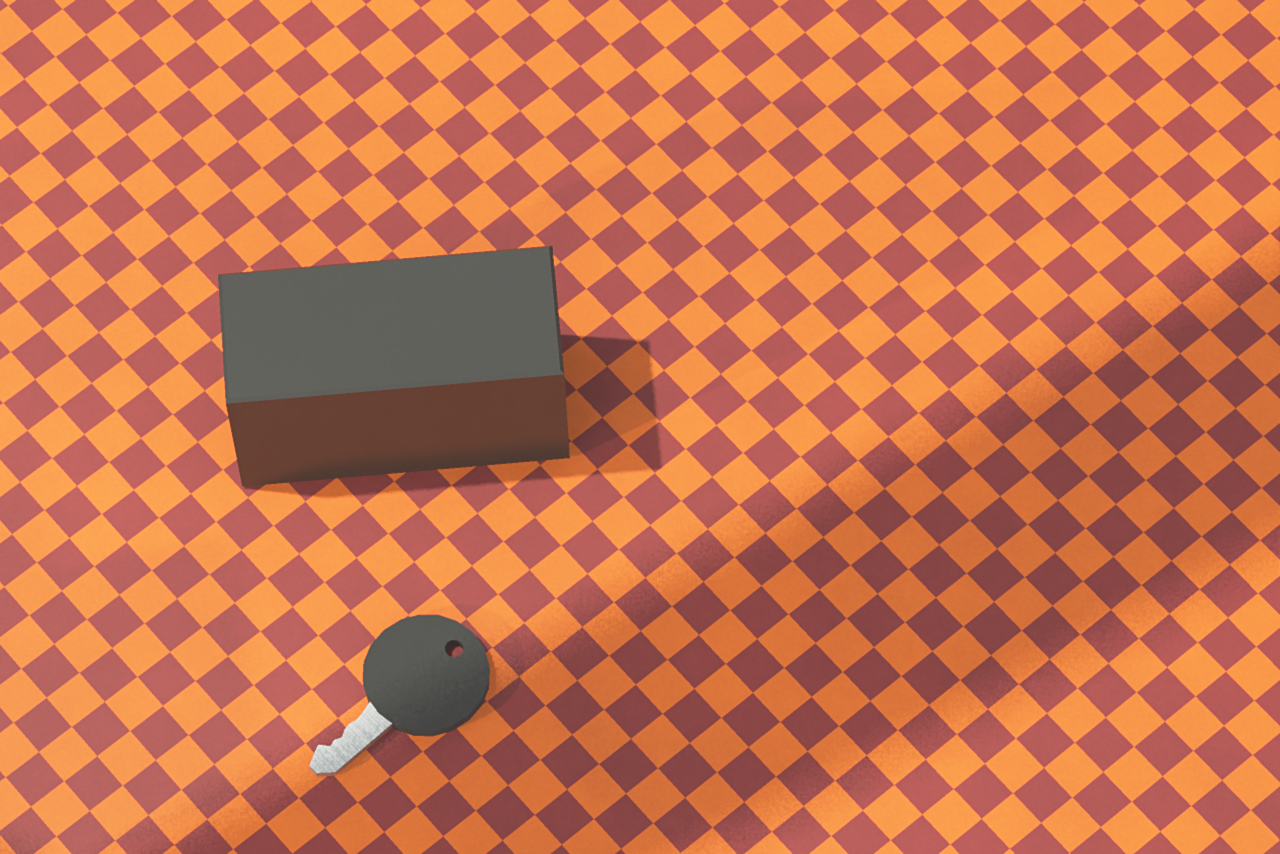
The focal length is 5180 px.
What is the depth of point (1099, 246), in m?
1.151
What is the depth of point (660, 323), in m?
1.144
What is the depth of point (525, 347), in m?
1.094
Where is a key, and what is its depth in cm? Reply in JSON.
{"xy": [412, 687], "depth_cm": 110.4}
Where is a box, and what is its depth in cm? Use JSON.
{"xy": [394, 365], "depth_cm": 109.3}
